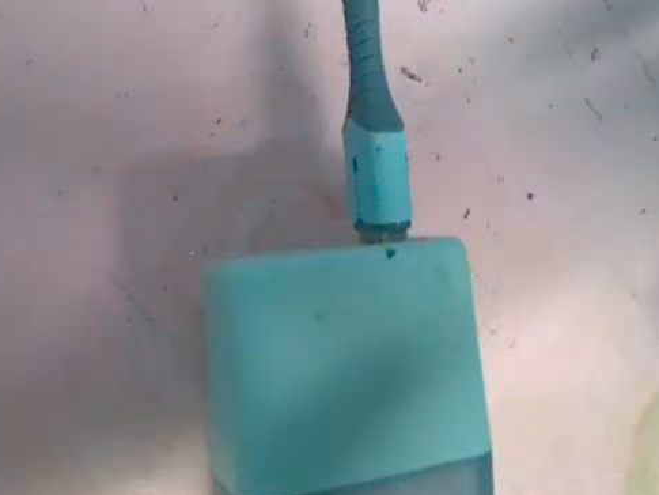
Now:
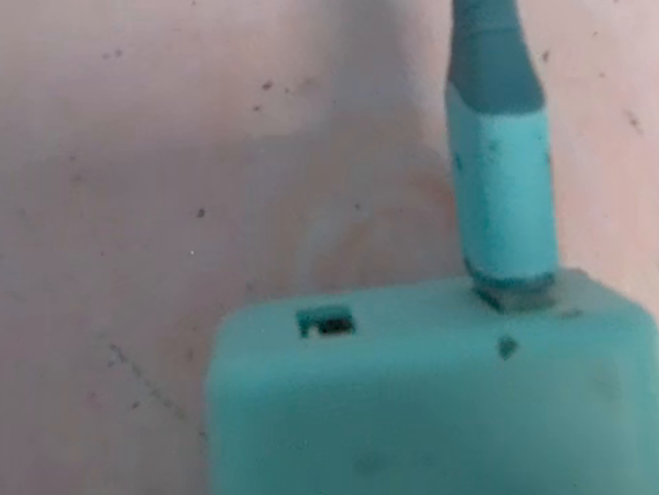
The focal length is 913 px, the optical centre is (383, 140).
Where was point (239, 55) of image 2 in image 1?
[201, 101]
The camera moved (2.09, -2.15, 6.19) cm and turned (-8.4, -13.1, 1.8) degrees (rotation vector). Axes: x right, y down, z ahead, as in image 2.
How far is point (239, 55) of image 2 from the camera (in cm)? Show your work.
Match in image 1: (201, 101)
Lens distortion: small
With the camera's turn undone = (201, 101) rotated by (8.4, 13.1, -1.8) degrees = (408, -31)
Disparity in x = 408 − 239 = 169 px
Pixels from centre = 408 − 383 = 25 px
Depth = (focal length × move right − pixels from centre × move ahead) ÷ disparity = (913 × 2.09 − 25 × 6.19) ÷ 169 = (1908.17 − 154.75) ÷ 169 = 1753.42 ÷ 169 = 10.4 cm
